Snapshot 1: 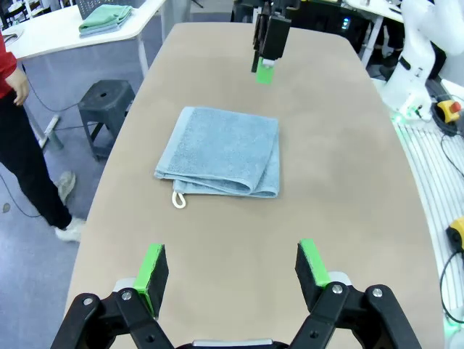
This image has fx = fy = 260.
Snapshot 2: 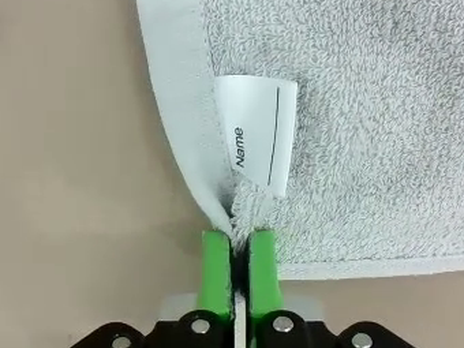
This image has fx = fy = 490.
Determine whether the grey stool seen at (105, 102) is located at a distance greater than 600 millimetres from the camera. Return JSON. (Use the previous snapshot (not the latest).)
{"value": true}
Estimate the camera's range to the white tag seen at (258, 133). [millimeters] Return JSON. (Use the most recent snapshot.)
{"value_mm": 145}
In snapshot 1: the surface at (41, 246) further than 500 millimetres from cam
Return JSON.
{"value": true}
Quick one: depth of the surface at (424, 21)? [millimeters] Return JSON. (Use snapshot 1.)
{"value_mm": 495}
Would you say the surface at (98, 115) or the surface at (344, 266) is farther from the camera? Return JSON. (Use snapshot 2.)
{"value": "surface at (344, 266)"}
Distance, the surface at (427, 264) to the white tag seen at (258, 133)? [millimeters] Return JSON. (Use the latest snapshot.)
{"value_mm": 83}
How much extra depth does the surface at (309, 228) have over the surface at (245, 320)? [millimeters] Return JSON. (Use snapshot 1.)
{"value_mm": 76}
